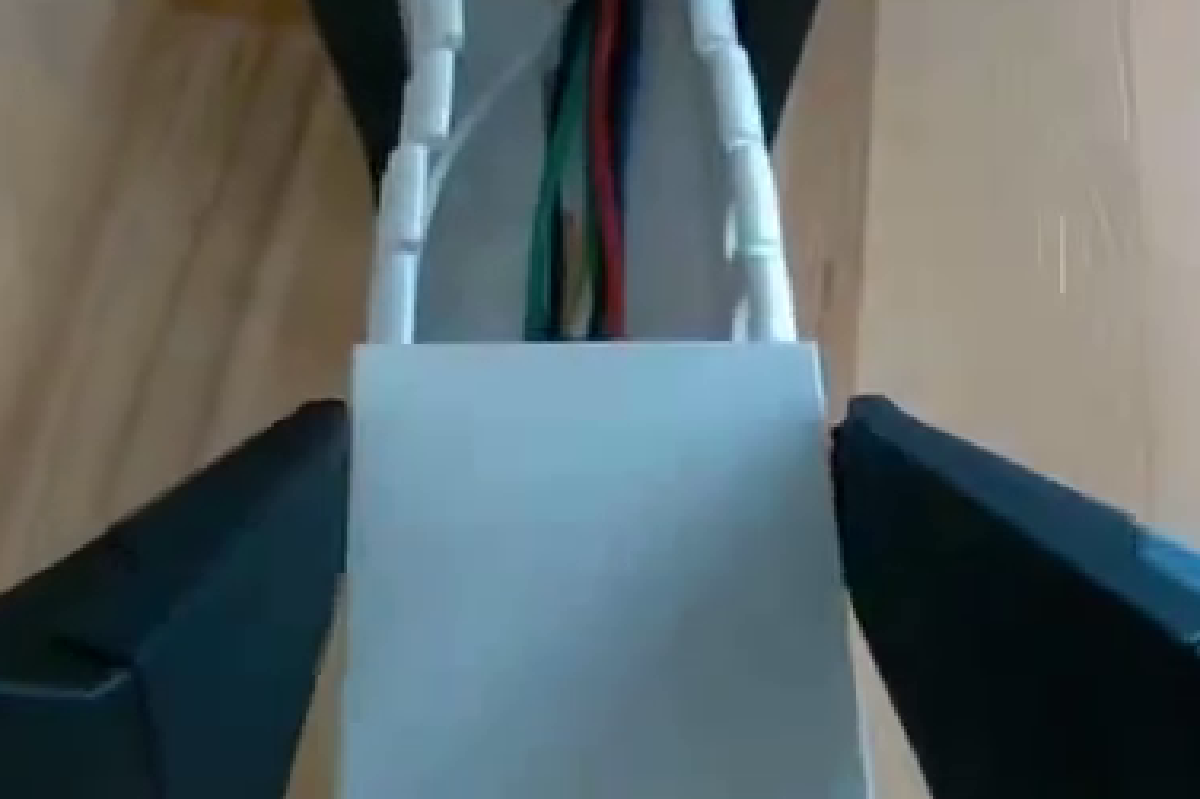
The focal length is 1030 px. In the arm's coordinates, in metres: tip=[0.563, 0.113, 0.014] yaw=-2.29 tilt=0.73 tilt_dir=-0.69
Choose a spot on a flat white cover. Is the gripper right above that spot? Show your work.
Flat white cover: pixel (590, 568)
Spot straight below the gripper: (619, 455)
Offset right in the picture ≈ -0.004 m
Offset up in the picture ≈ -0.013 m
Picture right, in the arm's axes = (cos(yaw), sin(yaw)) = (cos(-2.29), sin(-2.29)) = (-0.659, -0.752)
Picture up, in the arm's axes = (-sin(yaw), cos(yaw)) = (0.752, -0.659)
Move = offset right × picture right + offset up × picture up = -0.004 × (-0.659, -0.752) + (-0.013) × (0.752, -0.659) = (-0.007, 0.012) m
Goal = tip + move = (0.563, 0.113) + (-0.007, 0.012) = (0.556, 0.125) m
Length of the move = √((-0.007)² + 0.012²) = 0.014 m
Lined up (within 0.02 m)? 0.014 < 0.02, so yes
